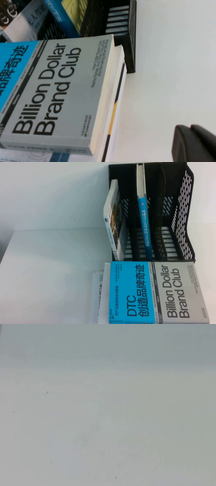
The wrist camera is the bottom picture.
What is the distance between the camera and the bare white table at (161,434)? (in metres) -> It's about 0.388 metres away.
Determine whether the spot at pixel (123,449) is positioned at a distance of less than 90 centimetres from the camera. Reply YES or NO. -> YES.
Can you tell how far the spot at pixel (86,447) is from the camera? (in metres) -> Maybe 0.387 metres.
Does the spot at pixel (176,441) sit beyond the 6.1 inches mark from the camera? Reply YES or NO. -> YES.
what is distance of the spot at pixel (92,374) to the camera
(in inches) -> Somewhere near 18.4 inches.
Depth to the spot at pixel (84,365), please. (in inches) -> Roughly 19.0 inches.
